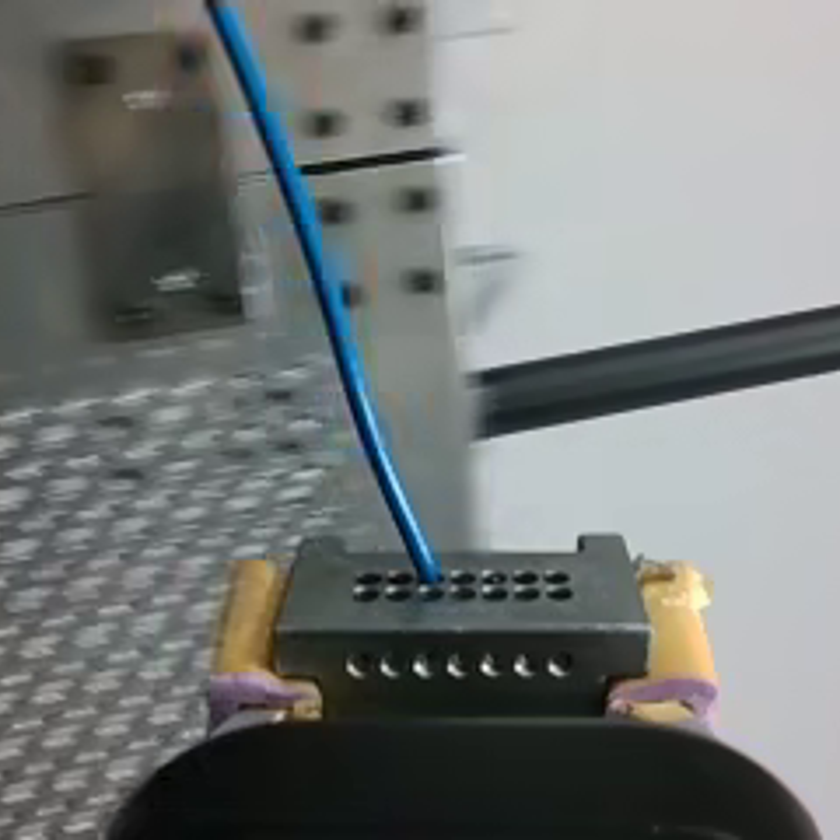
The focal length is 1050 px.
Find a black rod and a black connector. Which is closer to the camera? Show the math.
Black rod: pixel (831, 334), depth ≈ 47.1 cm
Black connector: pixel (460, 645), depth ≈ 11.1 cm
Compare the depths: 11.1 < 47.1
Answer: black connector
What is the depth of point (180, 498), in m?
0.397
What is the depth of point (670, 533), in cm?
48.5
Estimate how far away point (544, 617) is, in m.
0.113
